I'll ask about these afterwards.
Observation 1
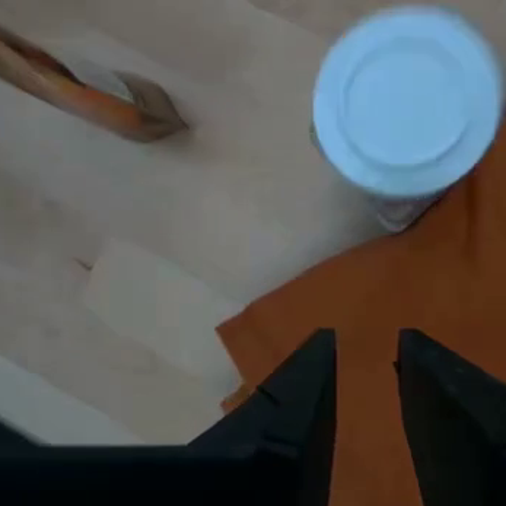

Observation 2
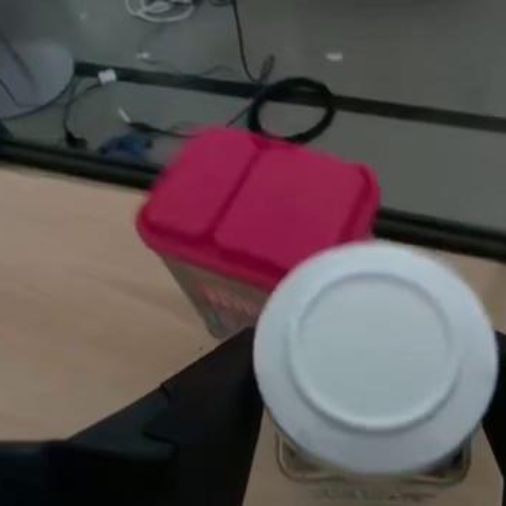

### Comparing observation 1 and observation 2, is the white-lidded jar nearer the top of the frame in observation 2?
no

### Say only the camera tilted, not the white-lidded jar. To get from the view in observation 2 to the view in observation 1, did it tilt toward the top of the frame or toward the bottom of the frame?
toward the bottom of the frame

